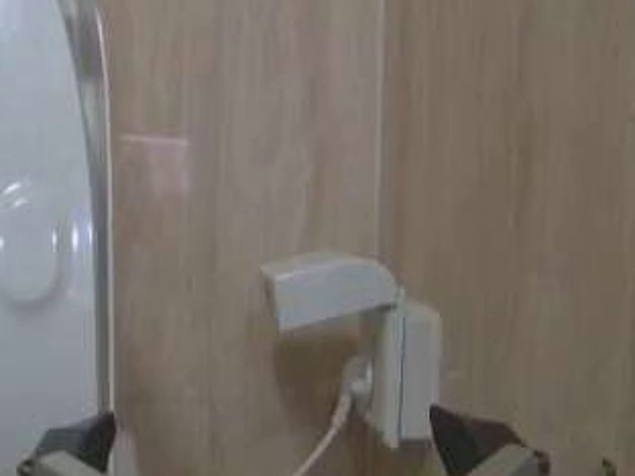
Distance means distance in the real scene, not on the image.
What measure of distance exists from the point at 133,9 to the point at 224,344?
0.264m

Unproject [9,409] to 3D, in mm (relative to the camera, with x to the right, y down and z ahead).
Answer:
(-139, 58, 285)

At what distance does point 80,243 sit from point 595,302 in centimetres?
32.9

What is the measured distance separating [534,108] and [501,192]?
0.062 metres

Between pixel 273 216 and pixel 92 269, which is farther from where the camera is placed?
pixel 273 216

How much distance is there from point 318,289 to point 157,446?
0.197 m

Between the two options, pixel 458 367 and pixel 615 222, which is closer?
pixel 615 222

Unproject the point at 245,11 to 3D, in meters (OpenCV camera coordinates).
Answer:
(-0.073, -0.171, 0.654)

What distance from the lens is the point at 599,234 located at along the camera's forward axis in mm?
446

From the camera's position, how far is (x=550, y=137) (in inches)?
19.50

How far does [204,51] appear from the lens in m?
0.642

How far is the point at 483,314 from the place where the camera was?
579mm

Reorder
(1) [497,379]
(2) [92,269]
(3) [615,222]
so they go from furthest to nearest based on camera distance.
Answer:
1. (1) [497,379]
2. (3) [615,222]
3. (2) [92,269]

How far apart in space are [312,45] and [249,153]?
0.347 feet

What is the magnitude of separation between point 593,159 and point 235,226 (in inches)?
12.81

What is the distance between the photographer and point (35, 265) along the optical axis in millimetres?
300

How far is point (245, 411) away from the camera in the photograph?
0.636 metres

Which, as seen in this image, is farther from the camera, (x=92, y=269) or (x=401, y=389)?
(x=401, y=389)

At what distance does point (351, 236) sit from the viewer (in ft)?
2.201

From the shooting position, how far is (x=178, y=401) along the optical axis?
2.078 feet

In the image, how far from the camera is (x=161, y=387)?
63.1cm

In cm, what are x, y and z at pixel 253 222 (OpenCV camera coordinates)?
(-6.4, -1.2, 64.6)

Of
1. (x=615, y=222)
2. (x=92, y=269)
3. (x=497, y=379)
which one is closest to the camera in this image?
(x=92, y=269)
